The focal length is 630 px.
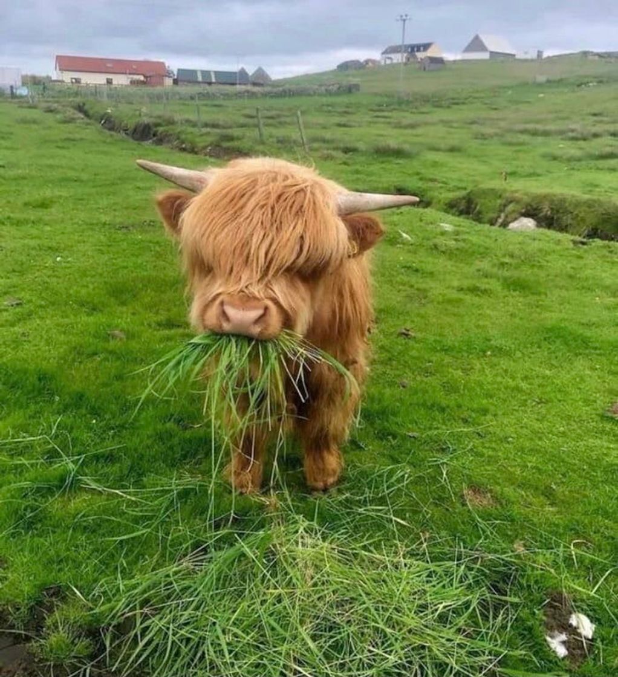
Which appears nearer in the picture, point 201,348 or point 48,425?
point 201,348

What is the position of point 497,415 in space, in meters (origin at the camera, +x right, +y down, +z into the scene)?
(1.47, 0.60, 4.91)

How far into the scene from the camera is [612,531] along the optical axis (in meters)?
3.58

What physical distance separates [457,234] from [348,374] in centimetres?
740

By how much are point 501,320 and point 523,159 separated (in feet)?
46.1

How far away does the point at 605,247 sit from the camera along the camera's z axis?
967 cm

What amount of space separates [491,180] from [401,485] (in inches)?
515

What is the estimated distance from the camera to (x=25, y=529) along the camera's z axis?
131 inches

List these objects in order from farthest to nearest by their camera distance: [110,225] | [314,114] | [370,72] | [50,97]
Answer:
[370,72] → [50,97] → [314,114] → [110,225]

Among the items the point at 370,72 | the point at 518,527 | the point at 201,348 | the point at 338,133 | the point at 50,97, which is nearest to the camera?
the point at 201,348

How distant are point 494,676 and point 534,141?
919 inches

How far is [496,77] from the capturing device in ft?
171

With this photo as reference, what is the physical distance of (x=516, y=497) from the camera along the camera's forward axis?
386 centimetres

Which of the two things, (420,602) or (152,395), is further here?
(152,395)

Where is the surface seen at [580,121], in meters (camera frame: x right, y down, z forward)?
(11.72, -9.37, 27.20)

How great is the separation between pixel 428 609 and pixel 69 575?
1.70m

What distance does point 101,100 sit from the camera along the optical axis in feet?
124

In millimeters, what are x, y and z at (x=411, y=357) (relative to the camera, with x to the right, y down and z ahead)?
(962, 179, 5910)

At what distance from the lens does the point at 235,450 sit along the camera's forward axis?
3.59 meters

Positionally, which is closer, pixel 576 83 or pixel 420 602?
pixel 420 602

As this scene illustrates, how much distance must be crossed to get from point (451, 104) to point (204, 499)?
3789 centimetres

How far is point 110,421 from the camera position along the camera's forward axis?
4.43 m

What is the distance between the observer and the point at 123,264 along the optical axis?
7.82 meters
